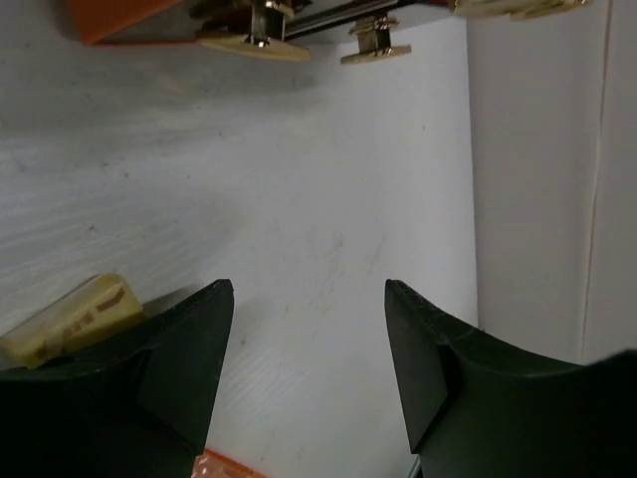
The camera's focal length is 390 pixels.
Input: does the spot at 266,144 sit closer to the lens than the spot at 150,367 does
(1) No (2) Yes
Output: (1) No
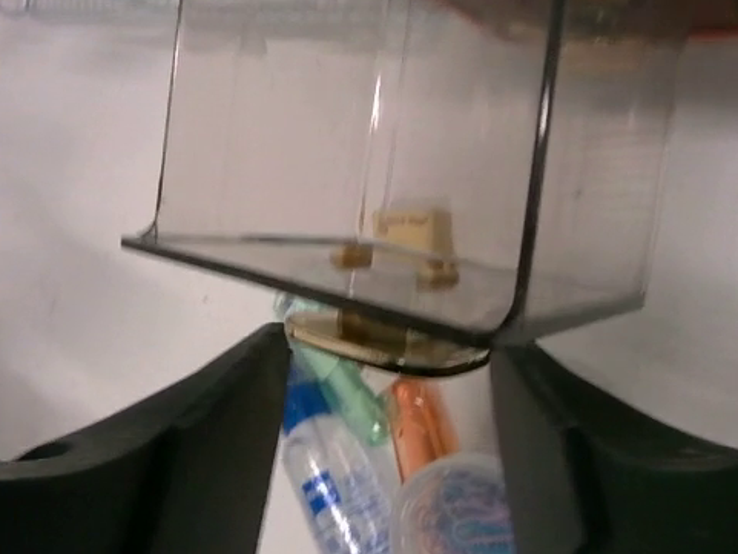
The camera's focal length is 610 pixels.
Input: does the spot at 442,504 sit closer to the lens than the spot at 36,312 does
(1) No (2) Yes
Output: (2) Yes
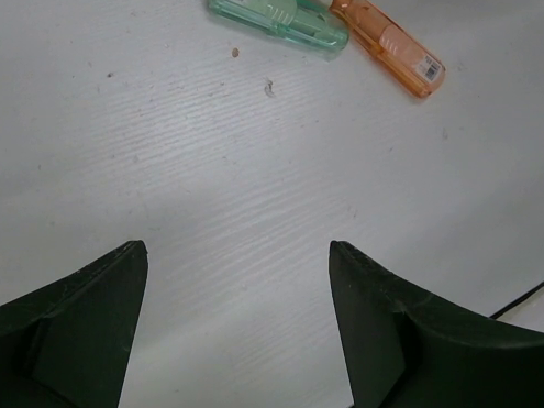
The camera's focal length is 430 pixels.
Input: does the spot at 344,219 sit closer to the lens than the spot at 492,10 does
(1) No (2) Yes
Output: (2) Yes
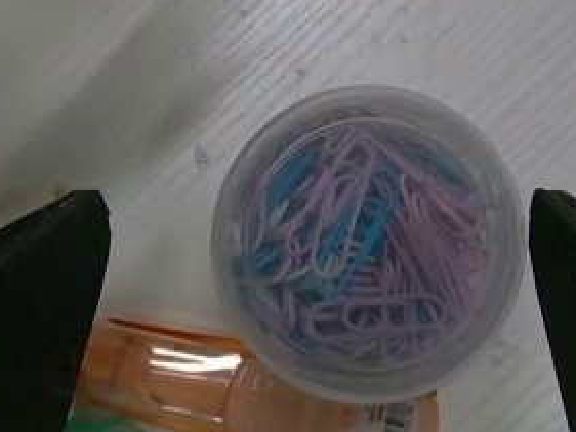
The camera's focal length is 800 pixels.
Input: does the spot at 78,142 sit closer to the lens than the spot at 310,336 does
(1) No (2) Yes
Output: (1) No
